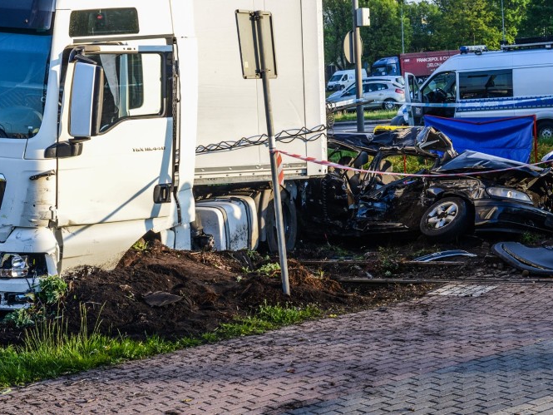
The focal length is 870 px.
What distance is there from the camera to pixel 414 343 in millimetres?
6868

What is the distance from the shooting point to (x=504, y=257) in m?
9.64

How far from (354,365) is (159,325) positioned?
2.01 metres

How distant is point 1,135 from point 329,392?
3.79 metres

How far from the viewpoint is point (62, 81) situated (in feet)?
24.9

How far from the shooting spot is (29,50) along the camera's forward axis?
7651 mm

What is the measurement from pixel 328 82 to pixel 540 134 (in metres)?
29.2

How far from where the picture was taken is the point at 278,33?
10.9 m

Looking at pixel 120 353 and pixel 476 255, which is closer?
pixel 120 353

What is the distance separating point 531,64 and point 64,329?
68.1 ft

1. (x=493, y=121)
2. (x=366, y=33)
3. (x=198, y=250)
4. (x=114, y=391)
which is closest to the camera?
(x=114, y=391)

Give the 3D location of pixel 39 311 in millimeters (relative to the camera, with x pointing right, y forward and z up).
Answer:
(-2061, 7609, -905)

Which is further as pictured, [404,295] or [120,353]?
[404,295]

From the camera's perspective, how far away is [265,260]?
32.4ft

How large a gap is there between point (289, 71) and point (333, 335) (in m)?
4.68

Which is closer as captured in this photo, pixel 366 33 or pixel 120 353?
pixel 120 353

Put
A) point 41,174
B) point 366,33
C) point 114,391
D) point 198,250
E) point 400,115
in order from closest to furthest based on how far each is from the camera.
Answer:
1. point 114,391
2. point 41,174
3. point 198,250
4. point 400,115
5. point 366,33

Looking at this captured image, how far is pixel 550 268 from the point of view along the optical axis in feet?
30.2

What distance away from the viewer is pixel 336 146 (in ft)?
44.4

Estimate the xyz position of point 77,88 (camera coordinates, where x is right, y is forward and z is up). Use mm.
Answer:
(-1689, 7426, 1011)

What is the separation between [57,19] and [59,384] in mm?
3234

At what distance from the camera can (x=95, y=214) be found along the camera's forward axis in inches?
315

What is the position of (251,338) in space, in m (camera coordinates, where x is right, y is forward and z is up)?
(-0.21, 7.31, -1.10)
